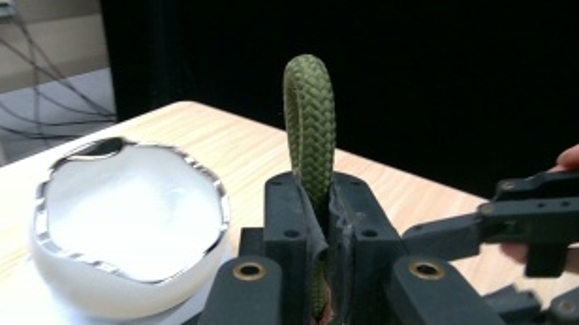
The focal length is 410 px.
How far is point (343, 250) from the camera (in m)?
0.08
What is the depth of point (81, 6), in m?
1.66
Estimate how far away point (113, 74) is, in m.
1.41
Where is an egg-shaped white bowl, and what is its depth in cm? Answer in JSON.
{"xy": [132, 218], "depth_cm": 33.0}
